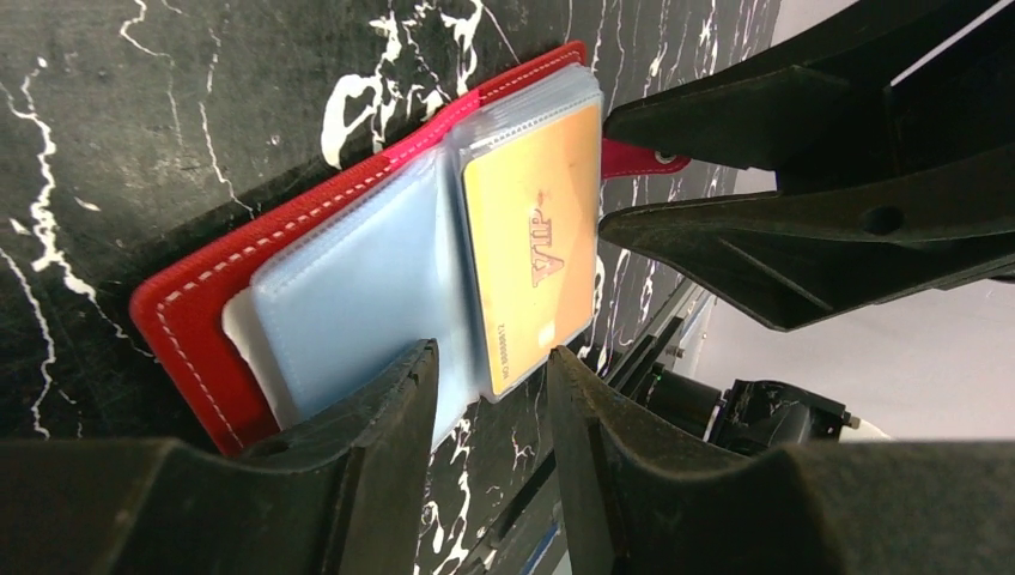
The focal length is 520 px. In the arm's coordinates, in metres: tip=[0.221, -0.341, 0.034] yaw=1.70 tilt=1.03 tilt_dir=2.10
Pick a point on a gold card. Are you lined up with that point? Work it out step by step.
Gold card: pixel (534, 179)
Going straight down, the gripper lands at: (457, 340)
Gap right in the image: about 0.027 m
Gap up in the image: about 0.044 m
Image right, in the arm's axes = (cos(yaw), sin(yaw)) = (cos(1.70), sin(1.70)) = (-0.129, 0.992)
Image up, in the arm's axes = (-sin(yaw), cos(yaw)) = (-0.992, -0.129)
Move = gap right * image right + gap up * image up = 0.027 * (-0.129, 0.992) + 0.044 * (-0.992, -0.129) = (-0.047, 0.021) m
New position = tip + move = (0.221, -0.341) + (-0.047, 0.021) = (0.174, -0.320) m
Length of the move = sqrt((-0.047)^2 + 0.021^2) = 0.051 m
Lined up (within 0.02 m)? 0.051 >= 0.02, so no
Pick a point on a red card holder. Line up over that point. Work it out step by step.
Red card holder: pixel (177, 302)
Going straight down, the gripper lands at: (457, 340)
Gap right in the image: about -0.068 m
Gap up in the image: about 0.046 m
Image right, in the arm's axes = (cos(yaw), sin(yaw)) = (cos(1.70), sin(1.70)) = (-0.129, 0.992)
Image up, in the arm's axes = (-sin(yaw), cos(yaw)) = (-0.992, -0.129)
Move = gap right * image right + gap up * image up = -0.068 * (-0.129, 0.992) + 0.046 * (-0.992, -0.129) = (-0.037, -0.073) m
New position = tip + move = (0.221, -0.341) + (-0.037, -0.073) = (0.184, -0.414) m
Length of the move = sqrt((-0.037)^2 + (-0.073)^2) = 0.082 m
Lined up before the move (within 0.02 m)? 0.082 >= 0.02, so no
